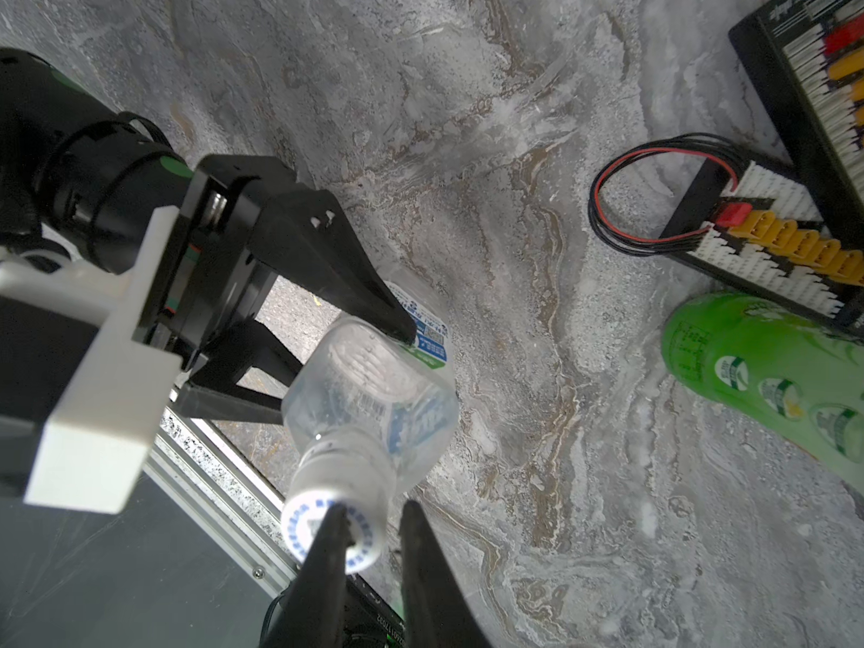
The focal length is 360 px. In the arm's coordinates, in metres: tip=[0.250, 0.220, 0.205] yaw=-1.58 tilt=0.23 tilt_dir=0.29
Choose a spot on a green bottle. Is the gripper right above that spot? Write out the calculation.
Green bottle: at (773, 392)
Spot straight below the gripper: (380, 520)
Offset right in the image ≈ 0.191 m
Offset up in the image ≈ -0.003 m
Image right, in the arm's axes = (cos(yaw), sin(yaw)) = (cos(-1.58), sin(-1.58)) = (-0.009, -1.000)
Image up, in the arm's axes = (-sin(yaw), cos(yaw)) = (1.000, -0.009)
Move = offset right × image right + offset up × image up = 0.191 × (-0.009, -1.000) + (-0.003) × (1.000, -0.009) = (-0.005, -0.191) m
New position = tip + move = (0.250, 0.220) + (-0.005, -0.191) = (0.245, 0.029) m
Length of the move = √((-0.005)² + (-0.191)²) = 0.191 m
Lined up (within 0.02 m)? 0.191 ≥ 0.02, so no
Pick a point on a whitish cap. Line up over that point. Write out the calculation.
Whitish cap: at (303, 525)
Spot straight below the gripper: (380, 520)
Offset right in the image ≈ -0.020 m
Offset up in the image ≈ -0.001 m
Image right, in the arm's axes = (cos(yaw), sin(yaw)) = (cos(-1.58), sin(-1.58)) = (-0.009, -1.000)
Image up, in the arm's axes = (-sin(yaw), cos(yaw)) = (1.000, -0.009)
Move = offset right × image right + offset up × image up = -0.020 × (-0.009, -1.000) + (-0.001) × (1.000, -0.009) = (-0.001, 0.020) m
New position = tip + move = (0.250, 0.220) + (-0.001, 0.020) = (0.249, 0.240) m
Length of the move = √((-0.001)² + 0.020²) = 0.02002 m
Lined up already (within 0.02 m)? 0.02002 ≥ 0.02, so no
